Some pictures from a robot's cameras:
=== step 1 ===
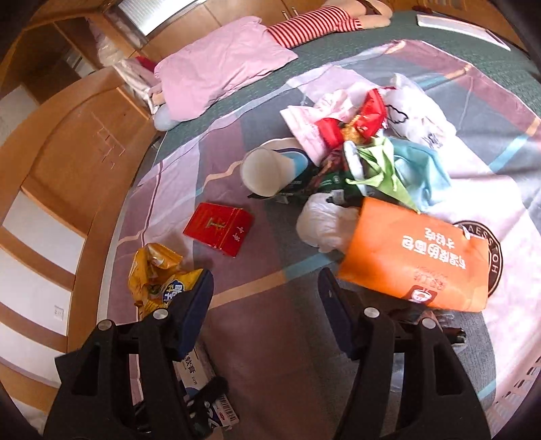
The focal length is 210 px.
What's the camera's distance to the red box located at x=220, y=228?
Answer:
24.8 cm.
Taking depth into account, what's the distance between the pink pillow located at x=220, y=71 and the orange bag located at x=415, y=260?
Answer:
73.4 cm.
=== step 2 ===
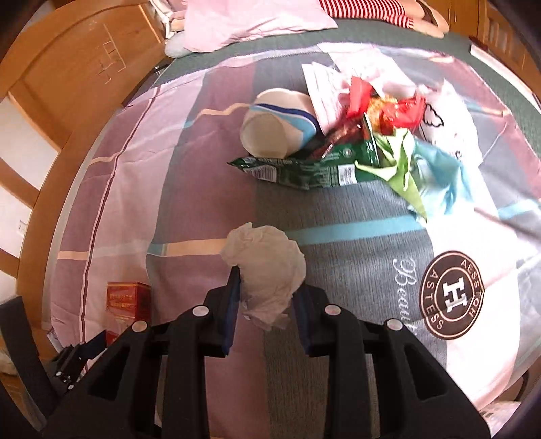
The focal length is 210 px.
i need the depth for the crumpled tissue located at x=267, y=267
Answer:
10.5 cm.
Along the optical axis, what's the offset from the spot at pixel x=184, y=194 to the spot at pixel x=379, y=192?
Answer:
-5.1 cm.
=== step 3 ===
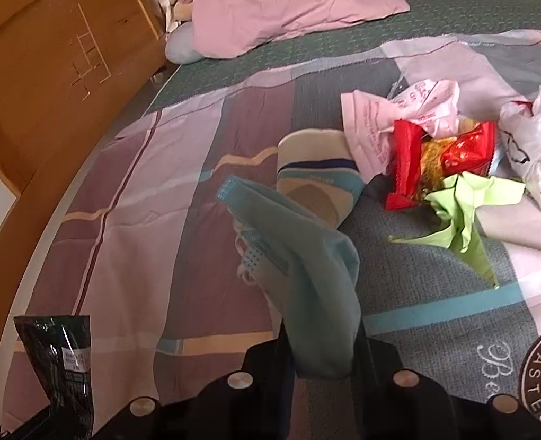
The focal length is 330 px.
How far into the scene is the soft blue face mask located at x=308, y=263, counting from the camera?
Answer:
10.9 cm.
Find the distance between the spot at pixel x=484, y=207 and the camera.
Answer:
21.6 cm.
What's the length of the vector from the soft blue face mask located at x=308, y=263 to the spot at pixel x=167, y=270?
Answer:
22.5 cm.
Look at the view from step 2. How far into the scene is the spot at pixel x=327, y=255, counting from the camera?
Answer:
16.1 cm.
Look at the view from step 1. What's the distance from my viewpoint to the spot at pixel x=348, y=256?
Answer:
13.2 cm.
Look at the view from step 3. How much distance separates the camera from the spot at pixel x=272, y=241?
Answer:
12.6 cm.
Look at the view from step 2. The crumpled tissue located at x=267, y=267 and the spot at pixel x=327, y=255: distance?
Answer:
7.4 cm.
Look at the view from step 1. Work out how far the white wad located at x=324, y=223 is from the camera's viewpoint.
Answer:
16.9 cm.
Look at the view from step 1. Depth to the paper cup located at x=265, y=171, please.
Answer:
20.8 cm.
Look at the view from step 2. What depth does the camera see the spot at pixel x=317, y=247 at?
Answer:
16.7 cm.
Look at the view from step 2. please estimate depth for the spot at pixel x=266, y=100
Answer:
19.2 cm.
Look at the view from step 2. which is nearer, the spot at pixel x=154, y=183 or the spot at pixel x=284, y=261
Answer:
The spot at pixel x=284, y=261.
